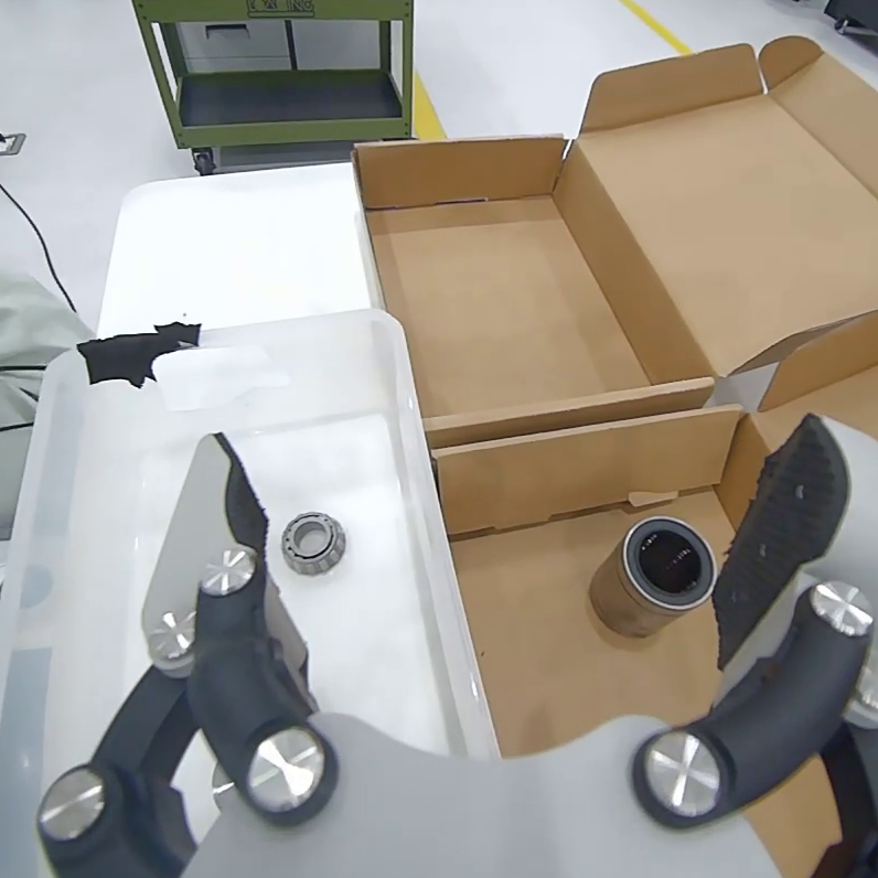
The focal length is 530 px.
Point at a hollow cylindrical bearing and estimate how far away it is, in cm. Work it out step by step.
Location: (312, 542)
Opposite edges: (281, 543), (345, 543)
Size in pixels = 345 - 281 = 64 px
Actual size: about 3.8 cm
Distance from the camera = focal length * actual size / size in pixels = 530 * 3.8 / 64 = 31.5 cm
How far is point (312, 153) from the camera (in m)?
1.583
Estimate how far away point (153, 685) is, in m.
0.080
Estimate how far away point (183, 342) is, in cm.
30.2
